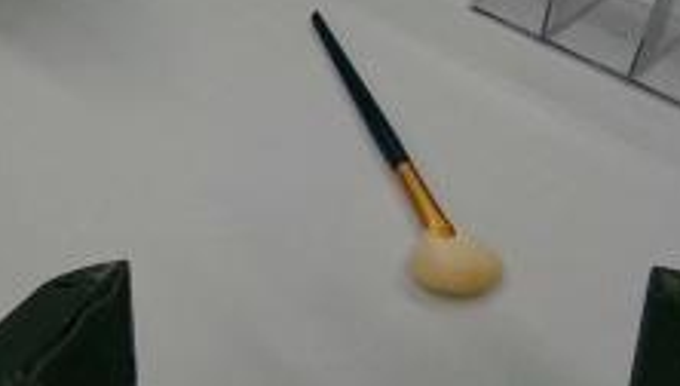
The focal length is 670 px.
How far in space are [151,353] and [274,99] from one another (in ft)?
0.396

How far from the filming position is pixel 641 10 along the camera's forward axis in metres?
0.256

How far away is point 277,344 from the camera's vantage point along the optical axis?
7.49 inches

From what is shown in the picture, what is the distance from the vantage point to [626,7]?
25.9 centimetres

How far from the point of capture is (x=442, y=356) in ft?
0.612

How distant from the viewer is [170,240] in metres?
0.220

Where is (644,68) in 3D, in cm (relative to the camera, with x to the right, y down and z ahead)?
(11.8, -4.8, 26.6)

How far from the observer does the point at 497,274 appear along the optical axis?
0.672 ft

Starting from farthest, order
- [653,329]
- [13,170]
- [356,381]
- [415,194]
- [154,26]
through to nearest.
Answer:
[154,26]
[13,170]
[415,194]
[356,381]
[653,329]

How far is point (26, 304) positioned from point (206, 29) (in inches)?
9.70

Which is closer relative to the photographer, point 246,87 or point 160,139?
point 160,139

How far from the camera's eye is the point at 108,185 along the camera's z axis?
9.37 inches

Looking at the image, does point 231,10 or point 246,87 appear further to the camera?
point 231,10

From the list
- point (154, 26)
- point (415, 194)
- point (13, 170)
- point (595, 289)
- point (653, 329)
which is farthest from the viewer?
point (154, 26)

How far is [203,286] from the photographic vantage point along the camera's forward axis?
206 mm

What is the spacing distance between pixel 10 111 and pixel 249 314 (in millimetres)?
146

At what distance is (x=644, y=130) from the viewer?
0.254m

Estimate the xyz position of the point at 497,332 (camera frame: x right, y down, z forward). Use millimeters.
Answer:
(46, 40, 192)

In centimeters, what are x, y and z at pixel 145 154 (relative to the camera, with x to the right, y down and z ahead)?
(-7.3, -1.4, 24.9)

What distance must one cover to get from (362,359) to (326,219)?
0.056 meters

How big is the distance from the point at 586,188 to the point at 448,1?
12.8 centimetres

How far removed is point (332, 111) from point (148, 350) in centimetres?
12.0
